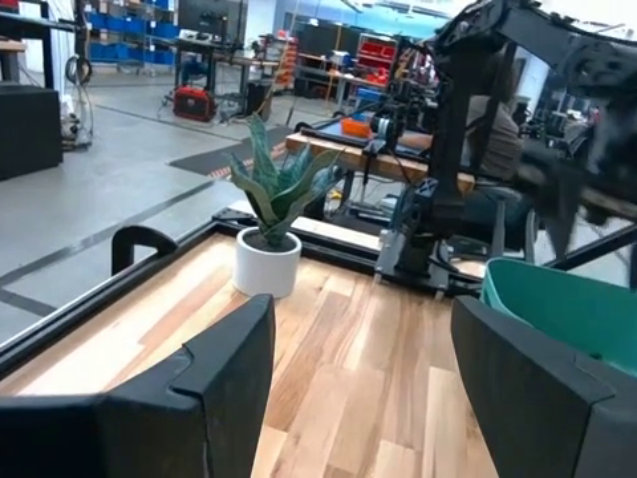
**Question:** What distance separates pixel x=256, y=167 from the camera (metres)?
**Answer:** around 0.597 m

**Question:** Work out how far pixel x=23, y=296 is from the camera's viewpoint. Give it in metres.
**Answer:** around 1.880 m

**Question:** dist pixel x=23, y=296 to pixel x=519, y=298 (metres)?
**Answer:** around 2.019 m

